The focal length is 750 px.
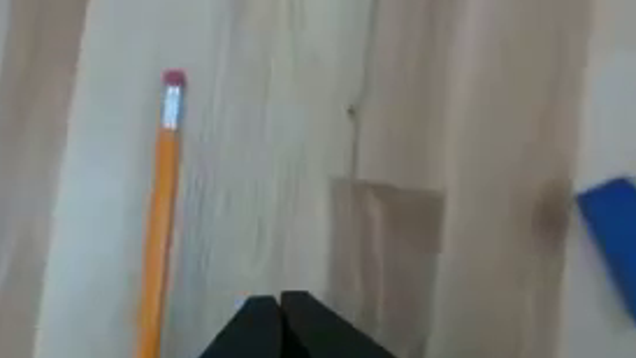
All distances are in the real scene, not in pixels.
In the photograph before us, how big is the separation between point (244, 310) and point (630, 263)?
199mm

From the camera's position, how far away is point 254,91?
0.258 meters

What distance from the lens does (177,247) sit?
0.818 ft

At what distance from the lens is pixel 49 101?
0.247 m

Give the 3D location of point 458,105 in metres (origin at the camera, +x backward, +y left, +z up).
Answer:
(-0.269, -0.047, 0.025)

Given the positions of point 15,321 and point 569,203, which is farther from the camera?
point 569,203

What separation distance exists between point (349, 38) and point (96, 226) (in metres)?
0.108

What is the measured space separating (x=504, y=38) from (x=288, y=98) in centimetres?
7.8

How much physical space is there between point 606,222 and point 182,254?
14.2 cm

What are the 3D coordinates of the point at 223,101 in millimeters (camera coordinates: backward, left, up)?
(-257, 33, 27)

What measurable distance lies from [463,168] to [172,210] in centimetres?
10.0

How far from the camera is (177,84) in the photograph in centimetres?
25.4

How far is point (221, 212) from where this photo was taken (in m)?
0.253

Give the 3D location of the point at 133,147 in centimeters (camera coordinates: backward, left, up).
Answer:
(-25.0, 6.3, 1.1)

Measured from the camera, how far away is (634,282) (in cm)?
26.4

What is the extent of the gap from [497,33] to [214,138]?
105mm

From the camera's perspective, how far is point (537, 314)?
0.266 meters

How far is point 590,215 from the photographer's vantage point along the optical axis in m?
0.267

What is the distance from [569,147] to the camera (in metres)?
0.273

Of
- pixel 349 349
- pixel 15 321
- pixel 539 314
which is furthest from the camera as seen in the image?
pixel 539 314

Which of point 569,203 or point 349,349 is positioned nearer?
point 349,349

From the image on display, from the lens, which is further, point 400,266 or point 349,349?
point 400,266

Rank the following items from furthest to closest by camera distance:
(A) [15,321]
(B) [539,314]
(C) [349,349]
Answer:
(B) [539,314] → (A) [15,321] → (C) [349,349]
